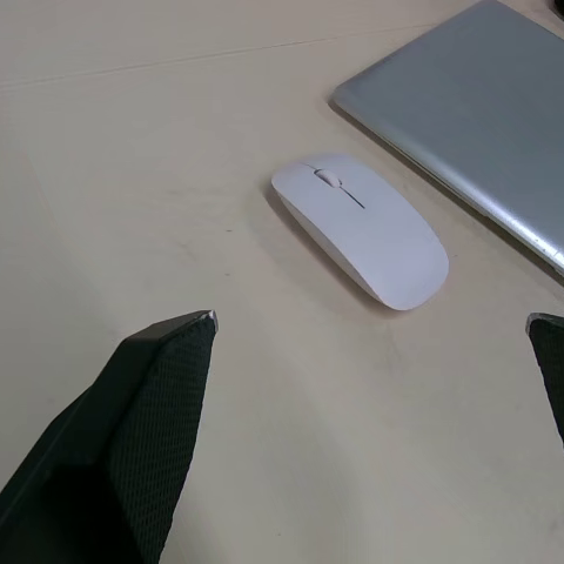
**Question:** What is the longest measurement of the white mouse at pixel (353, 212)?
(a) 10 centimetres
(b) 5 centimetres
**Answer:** (a) 10 centimetres

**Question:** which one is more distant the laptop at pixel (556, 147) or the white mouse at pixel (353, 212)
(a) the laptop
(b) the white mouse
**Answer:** (a) the laptop

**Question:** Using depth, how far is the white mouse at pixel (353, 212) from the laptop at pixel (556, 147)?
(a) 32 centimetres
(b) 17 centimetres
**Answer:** (b) 17 centimetres

